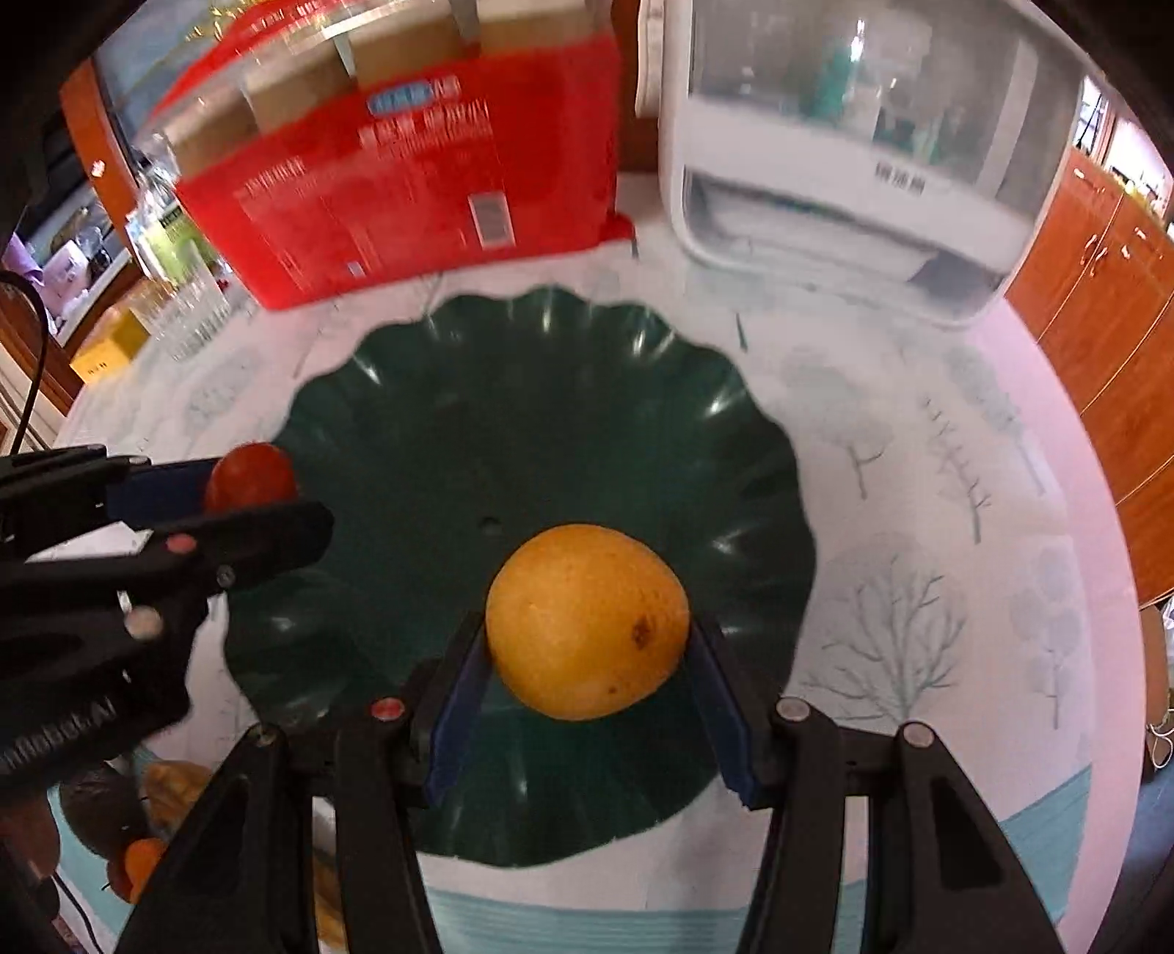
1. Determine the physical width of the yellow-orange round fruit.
~5.0 centimeters
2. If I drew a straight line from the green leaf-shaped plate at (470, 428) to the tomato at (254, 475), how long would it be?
~10.4 centimeters
